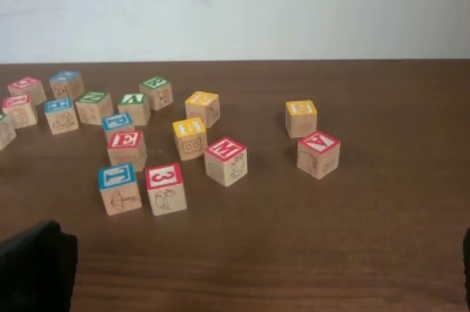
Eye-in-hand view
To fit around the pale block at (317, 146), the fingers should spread 0.042 m.
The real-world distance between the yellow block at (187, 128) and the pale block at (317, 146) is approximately 0.135 m.
